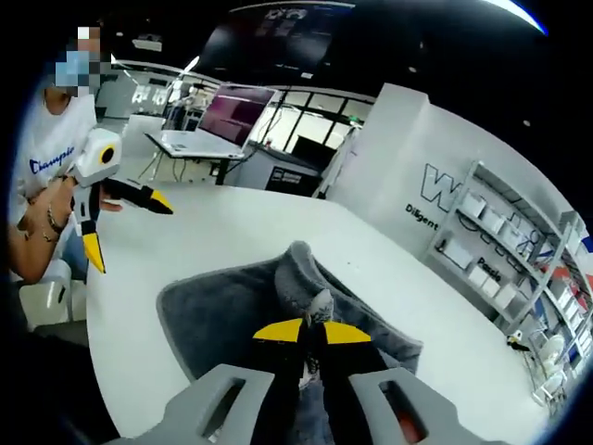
the spot at pixel (x=249, y=317) further from lens than the spot at pixel (x=328, y=338)
A: Yes
B: No
-> A
From the camera, how far is the spot at pixel (x=384, y=148)?
A: 3.9 feet
B: 5.5 feet
C: 2.8 feet
D: 7.8 feet
-> D
Estimate depth: the spot at pixel (x=363, y=136).
A: 8.2 feet
B: 5.4 feet
-> A
How much farther off is the spot at pixel (x=460, y=242) than the spot at pixel (x=442, y=360)?
A: 5.4 feet
B: 11.3 feet
-> A
Work out how far the spot at pixel (x=384, y=148) is from the spot at pixel (x=249, y=317).
A: 2.4 feet
B: 8.9 feet
C: 3.7 feet
D: 5.7 feet
-> B
From the camera, how far is the spot at pixel (x=441, y=246)?
A: 16.8 feet
B: 6.4 feet
C: 10.3 feet
-> B
